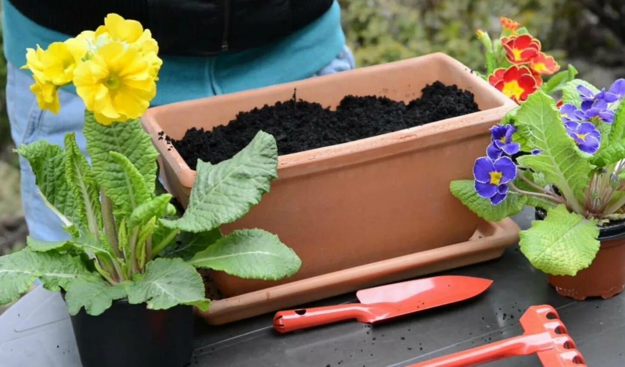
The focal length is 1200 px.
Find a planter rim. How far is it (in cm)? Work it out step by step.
Position in the image: (354, 146)
Opposite edges: (160, 146), (516, 106)
Apparent size = sqrt((516 - 160)^2 + (146 - 106)^2) = 358 px
Physical size ≈ 35.3 cm
Distance from the camera = focal length * physical size / apparent size = 1200 * 35.3 / 358 = 118.3 cm
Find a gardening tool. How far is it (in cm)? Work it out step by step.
Position in the image: (386, 301)
Opposite edges: (273, 324), (491, 281)
Apparent size = sqrt((491 - 273)^2 + (324 - 281)^2) = 222 px
Physical size ≈ 21.8 cm
Distance from the camera = focal length * physical size / apparent size = 1200 * 21.8 / 222 = 117.8 cm
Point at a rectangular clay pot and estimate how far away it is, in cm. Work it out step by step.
Position in the image: (351, 173)
Opposite edges: (165, 185), (483, 153)
Apparent size = sqrt((483 - 165)^2 + (185 - 153)^2) = 320 px
Physical size ≈ 32.1 cm
Distance from the camera = focal length * physical size / apparent size = 1200 * 32.1 / 320 = 120.4 cm
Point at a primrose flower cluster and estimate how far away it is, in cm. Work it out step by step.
Position in the image: (100, 70)
Opposite edges: (22, 67), (161, 63)
Apparent size = sqrt((161 - 22)^2 + (67 - 63)^2) = 139 px
Physical size ≈ 11.7 cm
Distance from the camera = focal length * physical size / apparent size = 1200 * 11.7 / 139 = 101.0 cm
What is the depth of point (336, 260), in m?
1.22
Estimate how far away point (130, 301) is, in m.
1.05
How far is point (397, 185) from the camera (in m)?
1.21
